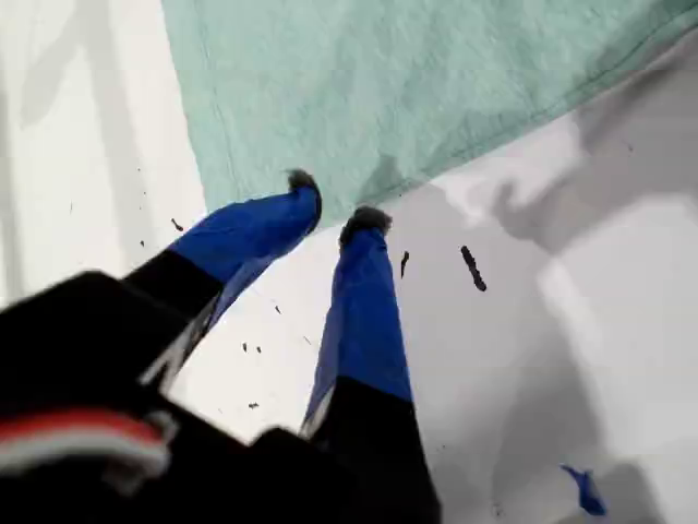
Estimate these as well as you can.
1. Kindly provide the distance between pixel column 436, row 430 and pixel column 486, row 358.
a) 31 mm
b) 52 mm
a
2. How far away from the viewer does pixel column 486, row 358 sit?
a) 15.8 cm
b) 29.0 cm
a
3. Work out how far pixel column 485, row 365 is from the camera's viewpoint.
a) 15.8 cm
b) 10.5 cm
a
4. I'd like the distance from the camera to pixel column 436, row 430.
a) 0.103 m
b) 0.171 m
b
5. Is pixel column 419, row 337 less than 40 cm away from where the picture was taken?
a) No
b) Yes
b
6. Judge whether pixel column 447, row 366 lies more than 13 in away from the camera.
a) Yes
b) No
b
